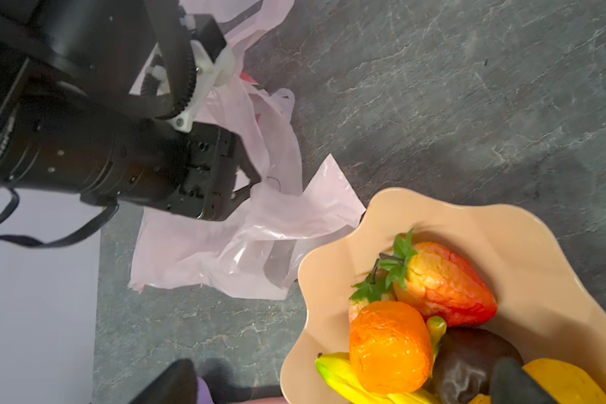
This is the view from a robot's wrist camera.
(1) Point to a bowl, then give the depth in centimetres.
Solution: (x=538, y=268), 22.4 cm
(2) gripper has to go right for the dark fruit at (x=469, y=366)? (Y/N)
Solution: Y
